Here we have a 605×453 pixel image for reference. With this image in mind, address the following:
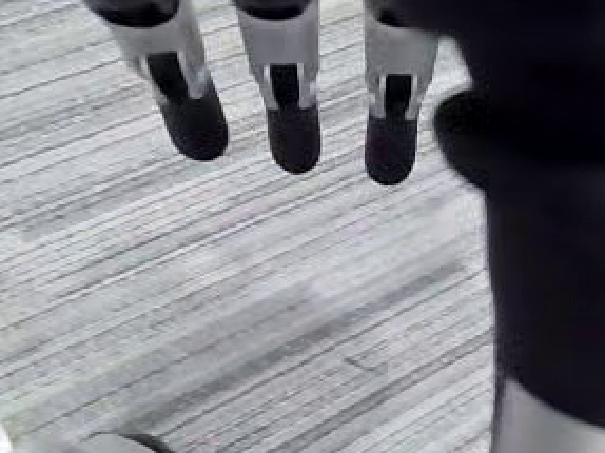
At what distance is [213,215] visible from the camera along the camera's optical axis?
567 millimetres

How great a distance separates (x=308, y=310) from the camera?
526mm

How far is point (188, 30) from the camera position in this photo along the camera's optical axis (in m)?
0.151

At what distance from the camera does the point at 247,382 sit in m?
0.490

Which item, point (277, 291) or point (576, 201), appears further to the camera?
point (277, 291)

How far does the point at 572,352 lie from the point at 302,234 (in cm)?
49.7

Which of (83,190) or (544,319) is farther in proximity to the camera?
(83,190)

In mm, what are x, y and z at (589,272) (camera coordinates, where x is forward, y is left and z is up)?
(52, -25, -4)

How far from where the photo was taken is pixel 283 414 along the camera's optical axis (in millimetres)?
478

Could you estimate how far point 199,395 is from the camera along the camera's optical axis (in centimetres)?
48.2

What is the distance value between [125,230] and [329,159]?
193 millimetres

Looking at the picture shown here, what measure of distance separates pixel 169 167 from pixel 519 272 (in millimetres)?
553

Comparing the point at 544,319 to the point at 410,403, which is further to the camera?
the point at 410,403

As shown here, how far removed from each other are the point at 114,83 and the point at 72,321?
23.9cm

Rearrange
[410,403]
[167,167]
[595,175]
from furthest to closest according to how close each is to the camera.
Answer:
[167,167] → [410,403] → [595,175]

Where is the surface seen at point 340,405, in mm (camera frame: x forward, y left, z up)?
(484, -29, -141)

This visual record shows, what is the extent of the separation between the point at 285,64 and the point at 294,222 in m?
0.406

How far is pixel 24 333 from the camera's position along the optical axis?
498 millimetres

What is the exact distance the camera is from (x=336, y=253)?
556mm

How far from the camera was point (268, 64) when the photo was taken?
0.545ft

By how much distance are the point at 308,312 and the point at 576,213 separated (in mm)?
483

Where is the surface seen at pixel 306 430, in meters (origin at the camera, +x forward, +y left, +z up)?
(0.472, -0.003, -0.157)

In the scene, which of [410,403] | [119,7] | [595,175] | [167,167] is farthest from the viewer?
[167,167]
